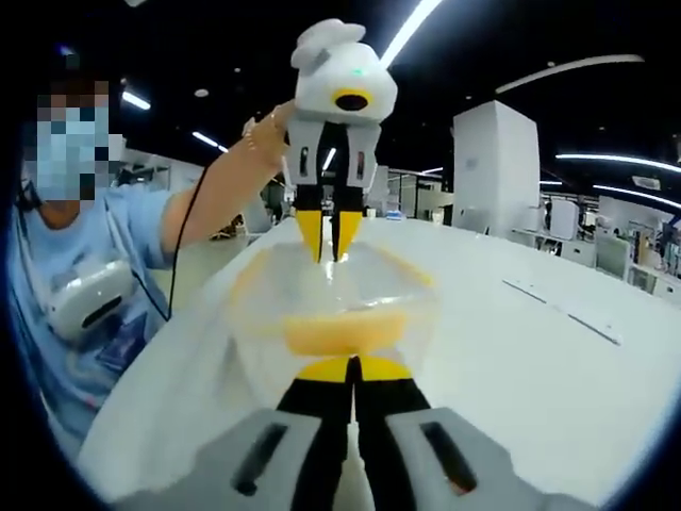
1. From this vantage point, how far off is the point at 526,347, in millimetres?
181mm
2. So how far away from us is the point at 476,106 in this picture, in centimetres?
244.0cm
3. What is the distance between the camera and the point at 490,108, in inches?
85.3in
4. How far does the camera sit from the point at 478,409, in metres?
0.120m
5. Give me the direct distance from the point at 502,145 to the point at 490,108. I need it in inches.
23.8in
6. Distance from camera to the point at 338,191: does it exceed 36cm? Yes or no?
no
